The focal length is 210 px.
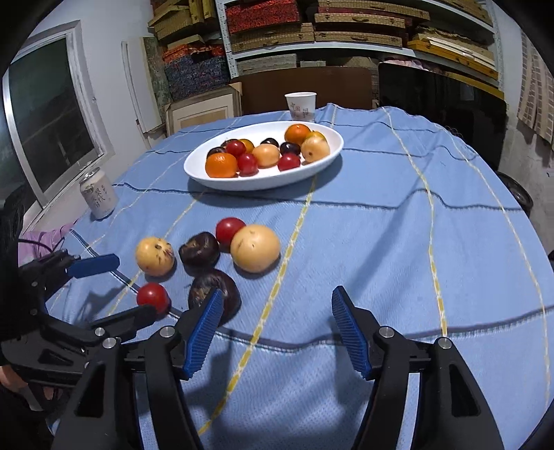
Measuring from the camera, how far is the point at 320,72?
3.207 ft

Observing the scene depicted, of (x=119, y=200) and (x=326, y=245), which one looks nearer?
(x=326, y=245)

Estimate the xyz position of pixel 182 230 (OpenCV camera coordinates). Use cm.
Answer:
(-11.6, -0.7, 24.2)

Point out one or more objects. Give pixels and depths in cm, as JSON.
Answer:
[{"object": "light blue checked cloth", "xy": [381, 215], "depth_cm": 21.4}]

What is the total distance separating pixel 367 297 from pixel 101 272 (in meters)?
0.246

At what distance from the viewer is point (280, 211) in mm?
241

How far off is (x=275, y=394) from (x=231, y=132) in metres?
0.435

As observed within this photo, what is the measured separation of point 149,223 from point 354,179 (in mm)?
294

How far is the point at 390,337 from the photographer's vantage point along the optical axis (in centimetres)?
6.9

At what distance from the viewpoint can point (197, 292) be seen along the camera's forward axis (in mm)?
154

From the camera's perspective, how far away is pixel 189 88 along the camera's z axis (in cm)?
125.3

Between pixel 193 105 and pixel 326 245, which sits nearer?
pixel 326 245

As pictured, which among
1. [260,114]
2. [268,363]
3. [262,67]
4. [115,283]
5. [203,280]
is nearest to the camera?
[268,363]

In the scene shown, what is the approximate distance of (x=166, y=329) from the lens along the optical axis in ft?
0.239

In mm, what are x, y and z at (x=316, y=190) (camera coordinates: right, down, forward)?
(48, -57, 261)

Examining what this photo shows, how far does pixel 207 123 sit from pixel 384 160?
0.623 meters

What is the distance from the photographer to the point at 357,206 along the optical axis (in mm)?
230

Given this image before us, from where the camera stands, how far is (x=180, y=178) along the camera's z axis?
35.2cm
